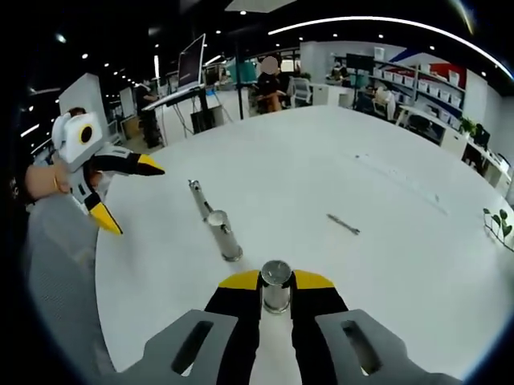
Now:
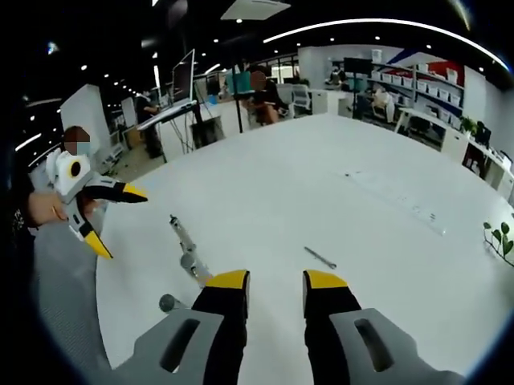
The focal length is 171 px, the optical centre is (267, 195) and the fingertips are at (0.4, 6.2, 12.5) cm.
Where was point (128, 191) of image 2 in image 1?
[143, 162]
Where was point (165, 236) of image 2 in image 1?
[176, 208]
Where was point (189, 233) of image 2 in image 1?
[206, 200]
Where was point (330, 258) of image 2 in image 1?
[351, 224]
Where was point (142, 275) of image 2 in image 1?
[150, 250]
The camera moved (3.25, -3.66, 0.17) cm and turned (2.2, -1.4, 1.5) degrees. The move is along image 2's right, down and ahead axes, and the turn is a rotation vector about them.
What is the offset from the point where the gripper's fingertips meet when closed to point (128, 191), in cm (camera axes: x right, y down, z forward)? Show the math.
In image 1: (143, 162)
Lens distortion: too large to triangulate
Depth ≈ 19.8 cm
Right of the camera ≈ -21.6 cm
Down from the camera ≈ -0.7 cm
From the fingertips = (right, down, depth) - fingertips = (-21.6, -0.7, 19.8) - (0.4, 6.2, 12.5) = (-22.0, -6.9, 7.3) cm
Between the fingers? no
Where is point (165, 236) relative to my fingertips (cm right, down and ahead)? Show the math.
In image 1: (176, 208)
Lens distortion: too large to triangulate
Depth ≈ 26.0 cm
Right of the camera ≈ -18.4 cm
Down from the camera ≈ 7.2 cm
From the fingertips = (right, down, depth) - fingertips = (-18.4, 7.2, 26.0) - (0.4, 6.2, 12.5) = (-18.8, 1.0, 13.5) cm
Between the fingers? no
